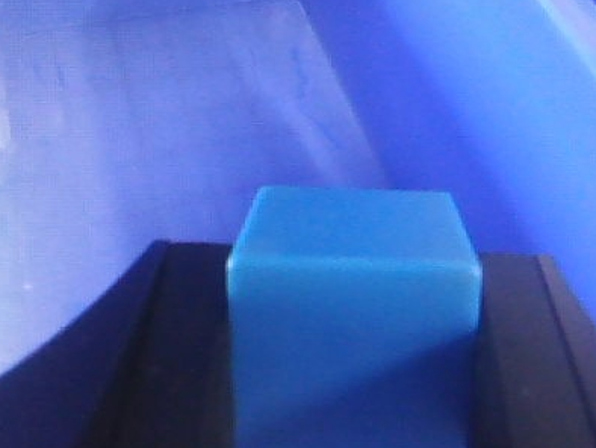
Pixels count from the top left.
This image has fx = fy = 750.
1. Estimate depth: pixel (248,153). Measure in centimeters.
~41.2 centimetres
2. Need to know the nearer one: pixel (404,32) or pixel (289,6).
pixel (404,32)
3. Pixel (507,270) is how far from the camera? Measure in centimeters.
~10.3 centimetres
4. please estimate depth for pixel (20,176)
Measure in centimeters.
~39.7 centimetres
5. How far is pixel (495,423) from me, looking through this camera? Measure in centimeters.
~8.4 centimetres
6. Depth to pixel (233,74), please. Measure in centimeters.
~44.8 centimetres
7. Find the real distance, not the image one, between pixel (289,6) and pixel (248,153). Measure in centimeters.
~12.9 centimetres
